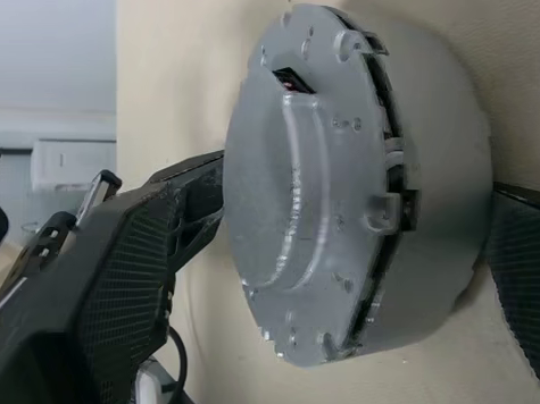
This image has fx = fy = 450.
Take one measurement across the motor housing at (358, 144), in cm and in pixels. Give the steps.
Real size ≈ 6.5 cm
Edge pixels: (358, 24), (358, 355)
Size in pixels = 355 - 24 = 331 px
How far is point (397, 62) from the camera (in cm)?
8.2
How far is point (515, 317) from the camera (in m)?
0.080
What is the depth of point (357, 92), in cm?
8.1
